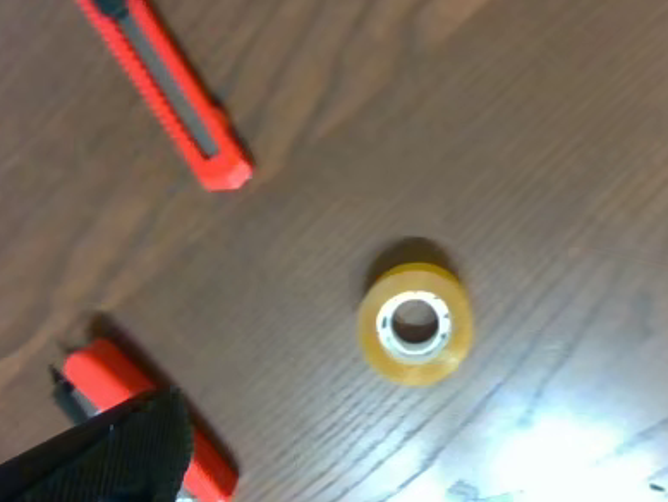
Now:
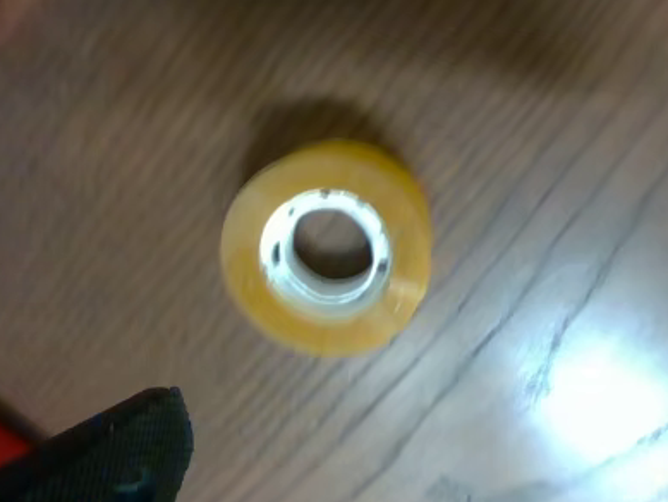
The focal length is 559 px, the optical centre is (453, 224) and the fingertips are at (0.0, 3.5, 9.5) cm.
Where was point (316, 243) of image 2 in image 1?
[403, 318]
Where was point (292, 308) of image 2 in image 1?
[390, 355]
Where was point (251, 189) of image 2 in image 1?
[379, 286]
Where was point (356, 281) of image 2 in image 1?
[426, 343]
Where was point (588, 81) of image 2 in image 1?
[566, 241]
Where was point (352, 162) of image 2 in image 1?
[433, 276]
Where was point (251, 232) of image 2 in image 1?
[374, 310]
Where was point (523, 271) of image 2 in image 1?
[522, 346]
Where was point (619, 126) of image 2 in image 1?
[581, 266]
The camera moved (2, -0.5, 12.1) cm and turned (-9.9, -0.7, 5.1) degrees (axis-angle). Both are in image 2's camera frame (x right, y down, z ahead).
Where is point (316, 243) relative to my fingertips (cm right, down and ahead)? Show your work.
Match in image 1: (403, 318)
Lens distortion: small
With the camera's turn undone = (403, 318) rotated by (9.9, 0.7, -5.1) degrees = (415, 224)
Parallax in x = 415 − 316 = 99 px
Pixels from centre = 415 − 453 = -38 px
Depth = (focal length × move right − pixels from centre × move ahead) / parallax = (559 × 2 − (-38) × 12.1) / 99 = (1118 − (-459.8)) / 99 = 1577.8 / 99 = 15.9 cm
Right of the camera = (x − centre x) × depth / focal length = (316 − 453) × 15.9 / 559 = -3.9 cm
Down from the camera = (y − centre y) × depth / focal length = (243 − 224) × 15.9 / 559 = 0.5 cm
From the fingertips = (right, down, depth) − fingertips = (-3.9, 0.5, 15.9) − (0.0, 3.5, 9.5) = (-3.9, -3.0, 6.4) cm
Would the fingertips close on that exact spot? no
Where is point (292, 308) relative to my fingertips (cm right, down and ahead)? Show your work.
Match in image 1: (390, 355)
Lens distortion: small
With the camera's turn undone = (390, 355) rotated by (9.9, 0.7, -5.1) degrees = (406, 261)
Parallax in x = 406 − 292 = 114 px
Pixels from centre = 406 − 453 = -47 px
Depth = (focal length × move right − pixels from centre × move ahead) / parallax = (559 × 2 − (-47) × 12.1) / 114 = (1118 − (-568.7)) / 114 = 1686.7 / 114 = 14.8 cm
Right of the camera = (x − centre x) × depth / focal length = (292 − 453) × 14.8 / 559 = -4.3 cm
Down from the camera = (y − centre y) × depth / focal length = (308 − 224) × 14.8 / 559 = 2.2 cm
From the fingertips = (right, down, depth) − fingertips = (-4.3, 2.2, 14.8) − (0.0, 3.5, 9.5) = (-4.3, -1.3, 5.3) cm
Would the fingertips close on that exact spot? no
